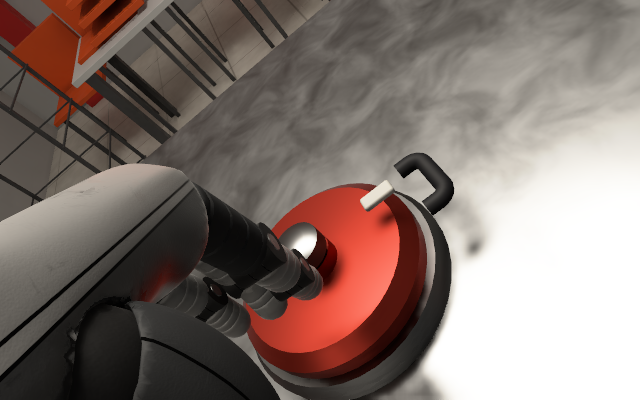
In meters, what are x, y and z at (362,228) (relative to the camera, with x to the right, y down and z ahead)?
(0.030, 0.020, 0.347)

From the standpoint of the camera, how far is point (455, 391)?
0.290 metres

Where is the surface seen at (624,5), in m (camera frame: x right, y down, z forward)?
(0.232, -0.148, 0.378)

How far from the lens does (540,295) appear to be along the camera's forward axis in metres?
0.293

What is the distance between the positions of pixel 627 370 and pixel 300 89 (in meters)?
0.431

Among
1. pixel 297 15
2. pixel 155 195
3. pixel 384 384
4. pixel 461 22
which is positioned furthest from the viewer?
pixel 297 15

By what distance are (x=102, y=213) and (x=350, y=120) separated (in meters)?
0.392

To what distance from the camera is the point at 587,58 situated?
0.370 metres

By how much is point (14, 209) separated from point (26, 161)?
562 mm

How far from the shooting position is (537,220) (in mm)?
321

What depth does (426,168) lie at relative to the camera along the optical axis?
336 millimetres

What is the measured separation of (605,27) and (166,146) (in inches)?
21.31

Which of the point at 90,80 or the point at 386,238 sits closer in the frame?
the point at 386,238

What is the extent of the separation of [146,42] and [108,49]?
193.7cm

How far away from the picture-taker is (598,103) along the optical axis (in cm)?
34.3

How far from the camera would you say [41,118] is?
402.9 centimetres

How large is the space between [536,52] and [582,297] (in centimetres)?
21.5

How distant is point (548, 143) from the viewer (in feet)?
1.142

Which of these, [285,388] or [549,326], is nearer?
[549,326]

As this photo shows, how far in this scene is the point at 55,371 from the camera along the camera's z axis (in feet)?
0.271

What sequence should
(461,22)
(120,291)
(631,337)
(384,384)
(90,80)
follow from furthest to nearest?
(90,80) → (461,22) → (384,384) → (631,337) → (120,291)

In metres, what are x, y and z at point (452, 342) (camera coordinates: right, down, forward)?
(0.082, 0.088, 0.307)
